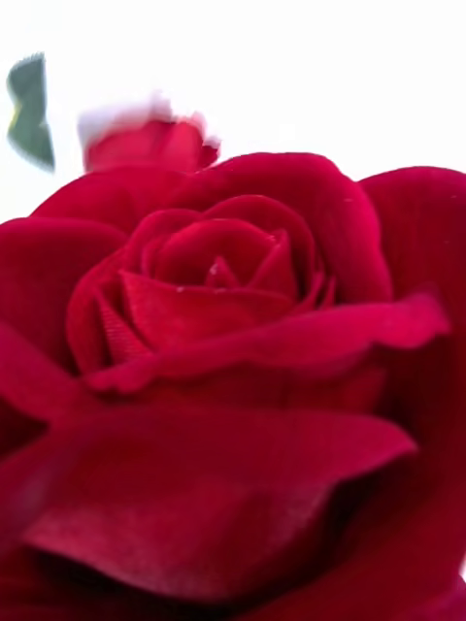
- Which of these two is further from the camera: point (334,148), point (224,94)?
= point (334,148)
- Which sits further from the lens, point (324,89) or point (235,9)?
= point (324,89)
- What depth does the camera see point (292,133) at (inches)?
= 11.2
- Tell me the distance between the camera and point (427,70). I need it in inches.
= 9.6
- From the camera, how far is point (232,111) (inches)?
= 10.3
- What's the distance between point (427,70) and point (224,94) (inches)?
= 5.2
